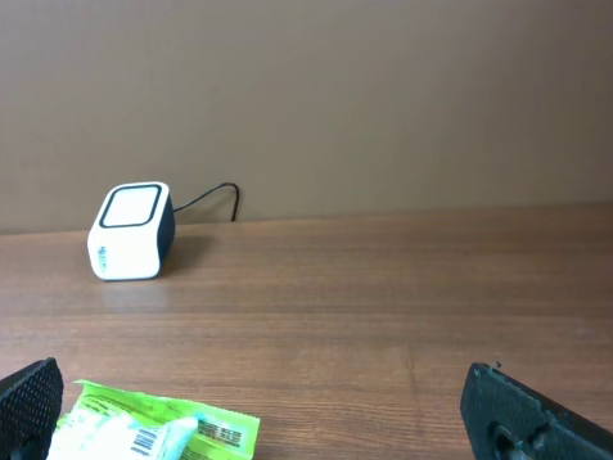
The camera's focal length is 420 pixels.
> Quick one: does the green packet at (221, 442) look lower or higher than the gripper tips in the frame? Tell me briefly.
In the frame, the green packet at (221, 442) appears lower than the gripper tips.
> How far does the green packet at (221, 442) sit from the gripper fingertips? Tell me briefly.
About 20.0 cm straight-line.
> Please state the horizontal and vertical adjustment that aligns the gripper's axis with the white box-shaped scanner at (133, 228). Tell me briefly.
You'd move 15.9 cm left and 13.7 cm down.
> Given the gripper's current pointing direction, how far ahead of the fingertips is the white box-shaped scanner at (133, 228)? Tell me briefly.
Estimated 38.5 cm.
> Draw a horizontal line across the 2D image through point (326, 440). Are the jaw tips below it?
No.
